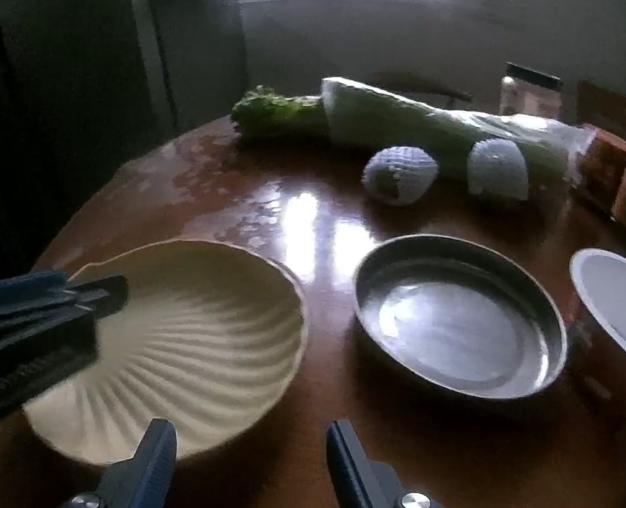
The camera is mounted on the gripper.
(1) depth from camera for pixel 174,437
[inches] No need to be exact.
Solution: Approximately 4 inches.
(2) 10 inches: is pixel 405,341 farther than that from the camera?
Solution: No
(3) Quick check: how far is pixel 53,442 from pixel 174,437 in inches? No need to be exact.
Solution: That's roughly 3 inches.
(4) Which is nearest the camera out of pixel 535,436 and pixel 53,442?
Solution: Closer: pixel 53,442
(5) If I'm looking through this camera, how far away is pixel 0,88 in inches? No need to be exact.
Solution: Pixel 0,88 sits about 31 inches away.
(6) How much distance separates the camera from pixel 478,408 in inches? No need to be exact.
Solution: Approximately 6 inches.
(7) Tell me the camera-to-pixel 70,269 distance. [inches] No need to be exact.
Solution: Somewhere near 11 inches.
